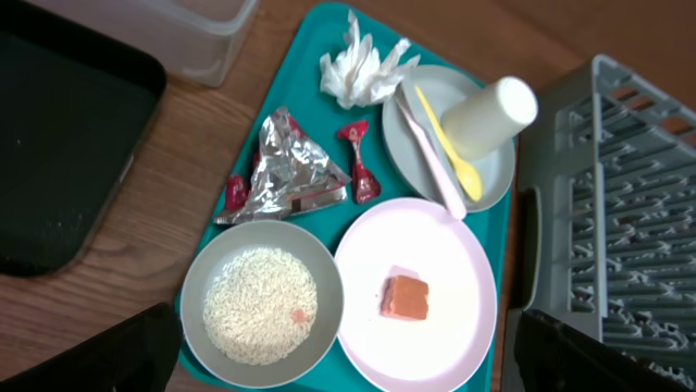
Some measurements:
Operator: Of the two, the spot at pixel (324, 134) and the spot at pixel (404, 35), which is closest to the camera?
Robot: spot at pixel (324, 134)
Operator: Work out how far the spot at pixel (239, 237) is from the camera's viewpoint. Use cm.
Robot: 28.7
Operator: what is distance between the spot at pixel (146, 273) and the spot at pixel (201, 353)
Use cm.
Robot: 8.3
